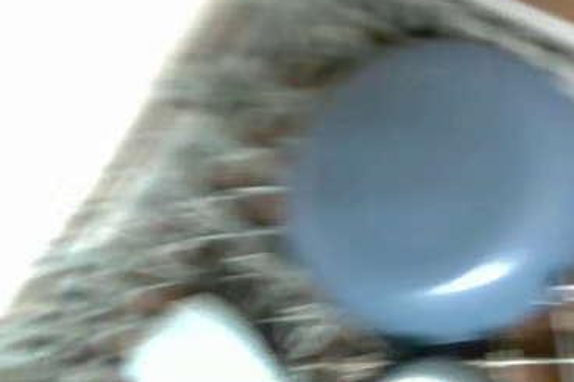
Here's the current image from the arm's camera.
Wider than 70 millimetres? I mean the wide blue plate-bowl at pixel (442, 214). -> Yes.
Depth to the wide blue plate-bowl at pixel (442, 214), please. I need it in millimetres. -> 292 millimetres.
